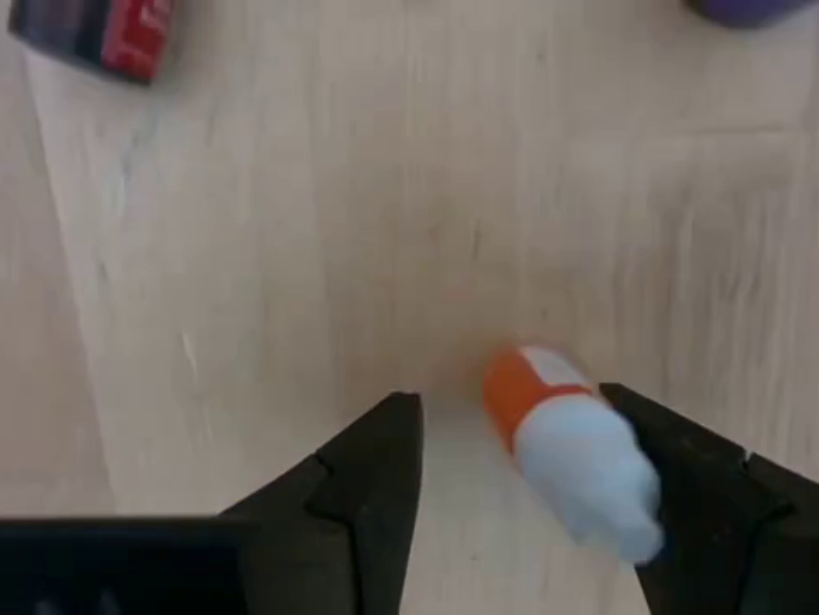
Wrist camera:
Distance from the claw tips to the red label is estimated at 8.8 cm.
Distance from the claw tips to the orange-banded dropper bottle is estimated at 3.3 cm.
